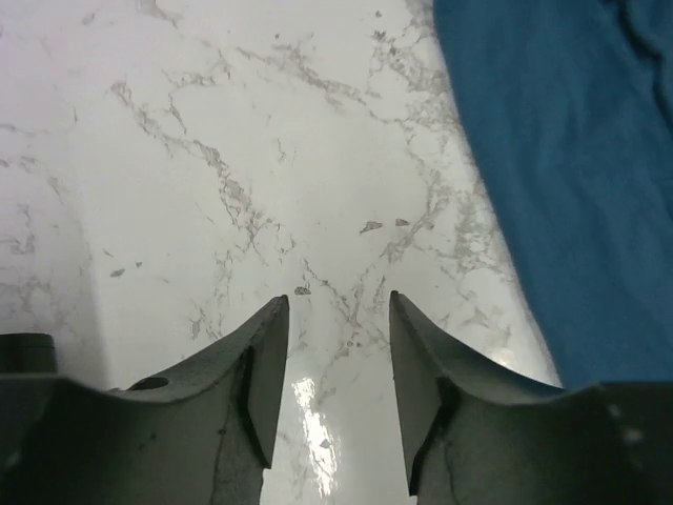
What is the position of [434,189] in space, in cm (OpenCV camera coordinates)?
(6.3, -4.3, 28.0)

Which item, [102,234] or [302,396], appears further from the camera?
[102,234]

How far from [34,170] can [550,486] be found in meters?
0.366

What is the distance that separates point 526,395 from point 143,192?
291mm

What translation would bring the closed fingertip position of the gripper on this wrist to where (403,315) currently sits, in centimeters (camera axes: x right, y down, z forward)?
(1.9, -0.1, -2.9)

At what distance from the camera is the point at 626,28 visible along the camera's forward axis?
0.945 ft

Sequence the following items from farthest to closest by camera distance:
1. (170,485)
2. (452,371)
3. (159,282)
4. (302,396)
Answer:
1. (159,282)
2. (302,396)
3. (452,371)
4. (170,485)

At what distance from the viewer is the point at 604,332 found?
247mm

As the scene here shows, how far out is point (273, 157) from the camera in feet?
0.957

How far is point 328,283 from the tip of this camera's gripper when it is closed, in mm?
119

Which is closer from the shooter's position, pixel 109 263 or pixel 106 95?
pixel 109 263

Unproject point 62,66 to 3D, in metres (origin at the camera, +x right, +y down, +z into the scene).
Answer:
(-0.220, -0.147, 0.320)

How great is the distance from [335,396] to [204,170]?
0.178 metres

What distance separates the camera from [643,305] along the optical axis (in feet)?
0.817

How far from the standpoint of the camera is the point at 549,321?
250 millimetres

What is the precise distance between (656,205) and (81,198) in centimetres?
38.9

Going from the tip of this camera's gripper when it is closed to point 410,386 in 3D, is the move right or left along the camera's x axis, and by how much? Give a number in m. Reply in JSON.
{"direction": "right", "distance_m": 0.019}

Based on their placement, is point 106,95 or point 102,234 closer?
point 102,234

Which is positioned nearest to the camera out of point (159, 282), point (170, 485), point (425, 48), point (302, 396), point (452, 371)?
point (170, 485)

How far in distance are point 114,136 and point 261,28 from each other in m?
0.139

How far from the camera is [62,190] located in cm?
29.4

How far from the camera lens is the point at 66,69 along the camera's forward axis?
319 mm

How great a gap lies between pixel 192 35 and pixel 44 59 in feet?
0.391

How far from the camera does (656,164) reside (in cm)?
26.6

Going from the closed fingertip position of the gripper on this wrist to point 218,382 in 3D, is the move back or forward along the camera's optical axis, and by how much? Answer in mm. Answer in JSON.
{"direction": "back", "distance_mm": 75}

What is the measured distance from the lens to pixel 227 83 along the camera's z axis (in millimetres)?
309

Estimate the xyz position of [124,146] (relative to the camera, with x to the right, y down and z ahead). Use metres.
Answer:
(-0.160, -0.078, 0.300)
